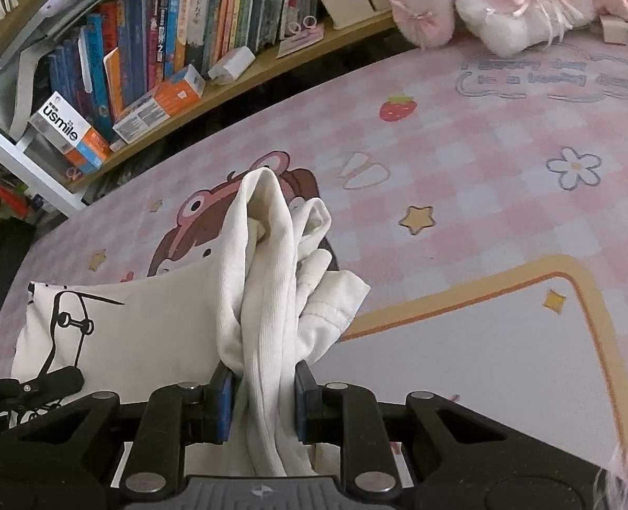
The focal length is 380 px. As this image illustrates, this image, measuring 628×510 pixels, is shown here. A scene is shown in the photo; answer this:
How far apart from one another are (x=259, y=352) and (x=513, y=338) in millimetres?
146

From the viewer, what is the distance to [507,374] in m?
0.179

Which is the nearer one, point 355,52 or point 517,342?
point 517,342

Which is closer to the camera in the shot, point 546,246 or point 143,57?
point 546,246

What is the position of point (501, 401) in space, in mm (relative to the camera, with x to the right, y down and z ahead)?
(99, 72, 173)

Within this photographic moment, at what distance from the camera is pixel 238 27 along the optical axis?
0.460m

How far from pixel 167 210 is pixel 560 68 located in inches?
17.74

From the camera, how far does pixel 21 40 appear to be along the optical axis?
44.0 centimetres

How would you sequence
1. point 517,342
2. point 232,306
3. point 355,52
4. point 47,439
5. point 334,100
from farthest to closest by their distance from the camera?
point 355,52
point 334,100
point 517,342
point 232,306
point 47,439

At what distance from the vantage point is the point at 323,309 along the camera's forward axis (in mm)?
150

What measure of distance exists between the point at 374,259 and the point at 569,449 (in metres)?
0.172

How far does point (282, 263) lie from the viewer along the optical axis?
13.2 cm

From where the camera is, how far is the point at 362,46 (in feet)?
1.491

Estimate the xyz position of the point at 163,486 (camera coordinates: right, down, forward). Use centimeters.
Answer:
(-2.3, 3.7, 5.0)

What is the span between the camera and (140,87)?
51.2 centimetres

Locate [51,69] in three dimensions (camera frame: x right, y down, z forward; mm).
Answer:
(-408, -311, 471)

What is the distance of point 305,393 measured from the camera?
99 millimetres

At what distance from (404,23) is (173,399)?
431 millimetres

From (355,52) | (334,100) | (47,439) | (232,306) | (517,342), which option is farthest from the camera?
(355,52)

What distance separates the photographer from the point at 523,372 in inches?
6.94

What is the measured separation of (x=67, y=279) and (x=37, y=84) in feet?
1.063

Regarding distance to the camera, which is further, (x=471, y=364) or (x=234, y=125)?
(x=234, y=125)

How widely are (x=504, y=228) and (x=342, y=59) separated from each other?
344 mm
